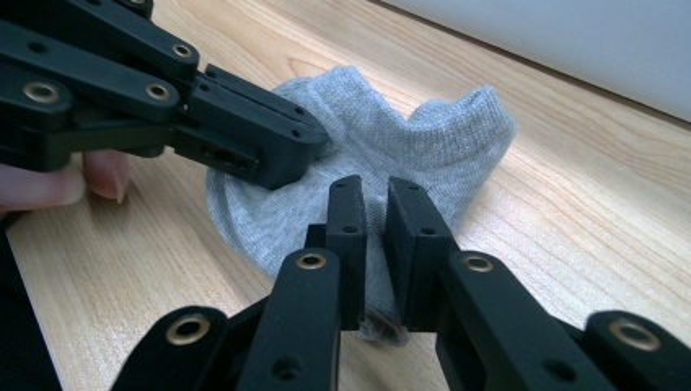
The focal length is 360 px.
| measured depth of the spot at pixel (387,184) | 0.10 m |
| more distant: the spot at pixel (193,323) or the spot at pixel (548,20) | the spot at pixel (548,20) |
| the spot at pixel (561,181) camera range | 0.13 m |
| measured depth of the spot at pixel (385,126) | 0.10 m |
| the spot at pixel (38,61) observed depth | 0.07 m |
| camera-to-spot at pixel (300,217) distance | 0.09 m |
